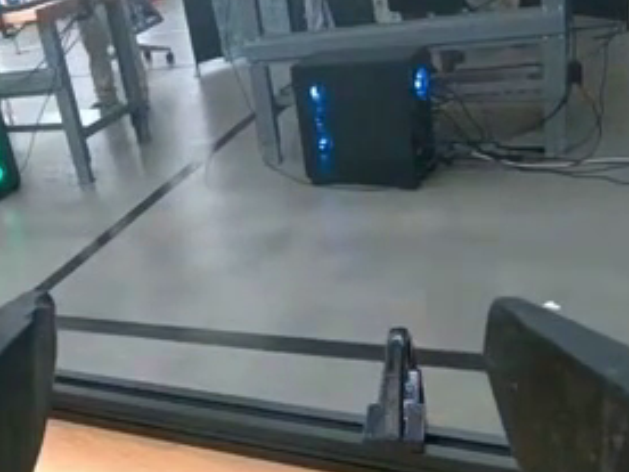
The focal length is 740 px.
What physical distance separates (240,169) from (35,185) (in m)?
1.07

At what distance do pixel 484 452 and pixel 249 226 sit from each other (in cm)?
249.1

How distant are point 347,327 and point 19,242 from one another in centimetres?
154.9

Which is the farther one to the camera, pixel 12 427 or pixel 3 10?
pixel 3 10

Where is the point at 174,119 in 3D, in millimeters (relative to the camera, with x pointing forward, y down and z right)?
(4294, -688, -838)

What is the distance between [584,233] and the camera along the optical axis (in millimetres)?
2452

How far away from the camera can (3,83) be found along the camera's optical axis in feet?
10.87

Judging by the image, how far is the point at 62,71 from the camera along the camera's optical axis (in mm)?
3281

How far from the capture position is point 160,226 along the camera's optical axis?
9.483 feet

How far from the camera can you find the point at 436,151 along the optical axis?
3.09 metres

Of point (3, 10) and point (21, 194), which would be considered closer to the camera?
point (3, 10)

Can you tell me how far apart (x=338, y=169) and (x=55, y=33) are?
1.41 m

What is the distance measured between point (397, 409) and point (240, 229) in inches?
97.09

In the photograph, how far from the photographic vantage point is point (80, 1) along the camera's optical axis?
3.23 m

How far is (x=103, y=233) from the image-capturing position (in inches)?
114.45

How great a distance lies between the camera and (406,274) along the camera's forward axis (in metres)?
2.33

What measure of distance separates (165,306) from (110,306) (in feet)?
0.64

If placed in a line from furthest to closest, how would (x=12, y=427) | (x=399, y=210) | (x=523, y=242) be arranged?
(x=399, y=210)
(x=523, y=242)
(x=12, y=427)

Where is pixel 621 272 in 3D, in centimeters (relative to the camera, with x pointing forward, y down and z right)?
(221.6, 10.1, 84.9)

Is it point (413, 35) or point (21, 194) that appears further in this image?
point (21, 194)

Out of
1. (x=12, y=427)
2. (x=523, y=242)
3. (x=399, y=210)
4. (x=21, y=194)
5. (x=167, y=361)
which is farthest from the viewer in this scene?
(x=21, y=194)

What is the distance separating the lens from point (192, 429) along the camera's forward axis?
0.36 metres

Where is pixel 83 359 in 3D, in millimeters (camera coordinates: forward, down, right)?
(2092, 360, -677)
